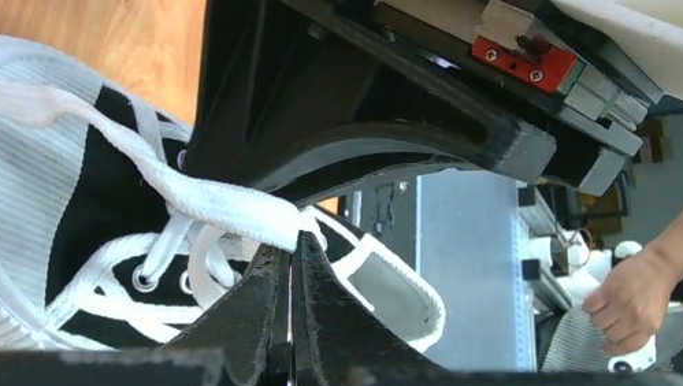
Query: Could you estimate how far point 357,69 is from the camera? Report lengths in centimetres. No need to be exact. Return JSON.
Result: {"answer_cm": 14}
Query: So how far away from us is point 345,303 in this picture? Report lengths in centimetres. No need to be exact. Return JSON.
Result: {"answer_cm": 10}
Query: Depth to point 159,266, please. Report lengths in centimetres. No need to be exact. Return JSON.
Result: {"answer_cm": 18}
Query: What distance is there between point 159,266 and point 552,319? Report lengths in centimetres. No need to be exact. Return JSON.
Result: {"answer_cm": 89}
